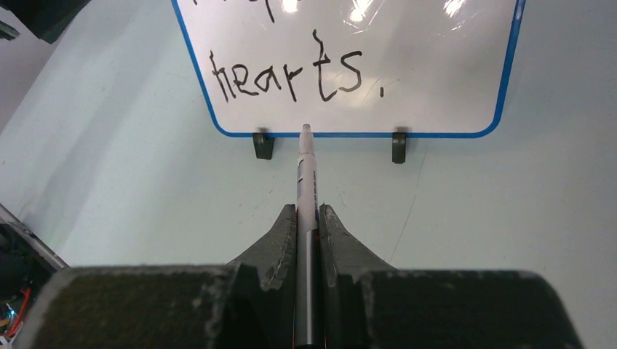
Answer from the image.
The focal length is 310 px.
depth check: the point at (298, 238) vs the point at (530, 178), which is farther The point at (530, 178).
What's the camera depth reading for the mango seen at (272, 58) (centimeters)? Not in this picture.
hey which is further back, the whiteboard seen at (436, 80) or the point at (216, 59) The point at (216, 59).
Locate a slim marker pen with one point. (306, 174)
